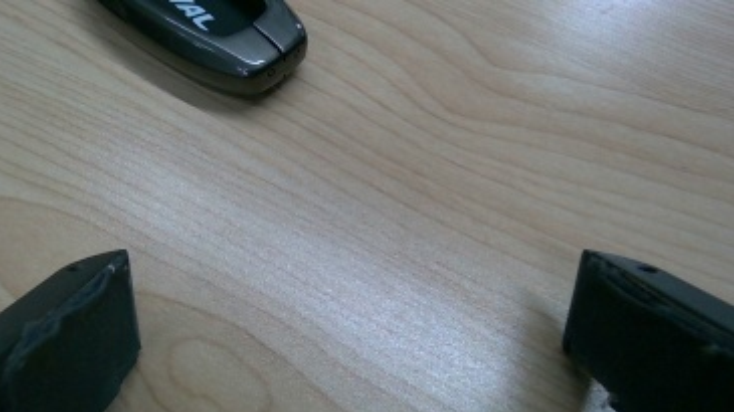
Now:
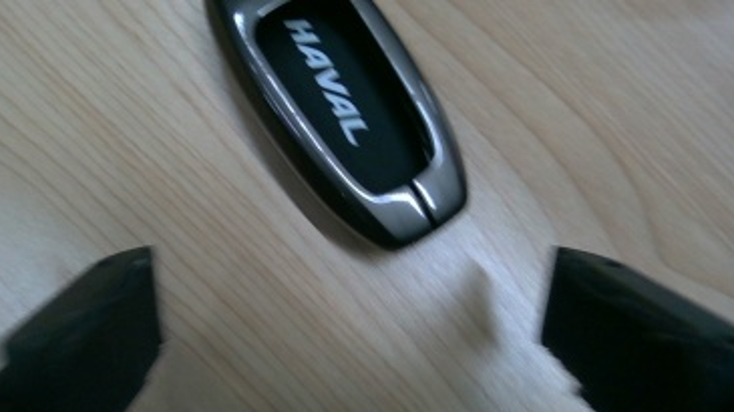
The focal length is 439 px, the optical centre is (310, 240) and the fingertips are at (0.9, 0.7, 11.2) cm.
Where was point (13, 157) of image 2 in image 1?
out of view
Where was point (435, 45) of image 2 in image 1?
out of view
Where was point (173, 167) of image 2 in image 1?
[56, 92]
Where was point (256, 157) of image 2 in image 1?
[129, 70]
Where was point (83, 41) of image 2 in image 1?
out of view
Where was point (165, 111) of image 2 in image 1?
[45, 57]
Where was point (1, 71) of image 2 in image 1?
out of view
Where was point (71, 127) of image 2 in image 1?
out of view
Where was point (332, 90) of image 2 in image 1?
out of view
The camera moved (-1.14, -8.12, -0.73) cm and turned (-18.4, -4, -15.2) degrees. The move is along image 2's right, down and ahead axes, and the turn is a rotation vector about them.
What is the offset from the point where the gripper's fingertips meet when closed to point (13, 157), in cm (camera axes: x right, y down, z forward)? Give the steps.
In image 1: out of view, so can't triangulate
Estimated depth ≈ 11.9 cm
Right of the camera ≈ -8.2 cm
Down from the camera ≈ -2.3 cm
From the fingertips = (right, down, depth) - fingertips = (-8.2, -2.3, 11.9) - (0.9, 0.7, 11.2) = (-9.1, -3.0, 0.7) cm
Between the fingers? no
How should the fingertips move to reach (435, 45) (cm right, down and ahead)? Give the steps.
In image 1: out of view, so can't triangulate
Estimated depth ≈ 12.4 cm
Right of the camera = (x - centre x) × depth / focal length = (435 - 310) × 12.4 / 439 = 3.5 cm
Down from the camera = (y - centre y) × depth / focal length = (45 - 240) × 12.4 / 439 = -5.5 cm
From the fingertips = (right, down, depth) - fingertips = (3.5, -5.5, 12.4) - (0.9, 0.7, 11.2) = (2.6, -6.2, 1.2) cm
Between the fingers? no
